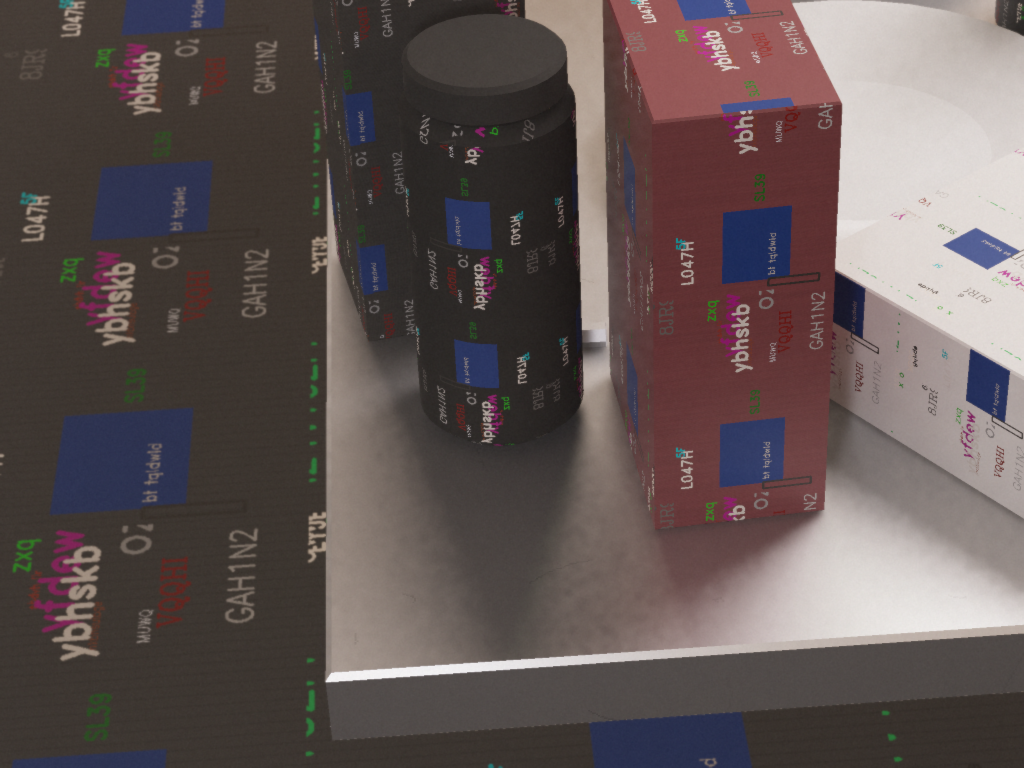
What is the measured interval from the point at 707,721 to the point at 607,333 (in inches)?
29.42

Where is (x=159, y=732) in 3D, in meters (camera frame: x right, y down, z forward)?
(-0.238, 0.235, 1.653)

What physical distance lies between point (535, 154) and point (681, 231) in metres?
0.067

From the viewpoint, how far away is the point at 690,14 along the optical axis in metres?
0.804

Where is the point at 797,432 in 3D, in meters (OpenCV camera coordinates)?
(0.096, 0.016, 0.826)

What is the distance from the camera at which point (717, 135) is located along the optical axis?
0.754 meters

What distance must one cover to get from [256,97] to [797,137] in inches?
64.86

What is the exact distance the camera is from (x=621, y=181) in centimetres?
82.9

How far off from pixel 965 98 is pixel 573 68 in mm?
177

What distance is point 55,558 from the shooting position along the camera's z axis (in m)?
1.806

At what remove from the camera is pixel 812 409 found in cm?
82.1

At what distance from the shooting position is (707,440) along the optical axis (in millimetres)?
823

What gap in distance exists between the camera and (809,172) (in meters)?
0.767

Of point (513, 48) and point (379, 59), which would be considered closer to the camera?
point (513, 48)

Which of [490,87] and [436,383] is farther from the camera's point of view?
[436,383]

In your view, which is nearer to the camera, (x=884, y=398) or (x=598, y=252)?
(x=884, y=398)

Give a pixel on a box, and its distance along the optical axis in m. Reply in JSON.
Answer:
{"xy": [720, 253], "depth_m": 0.780}

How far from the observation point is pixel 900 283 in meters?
0.859
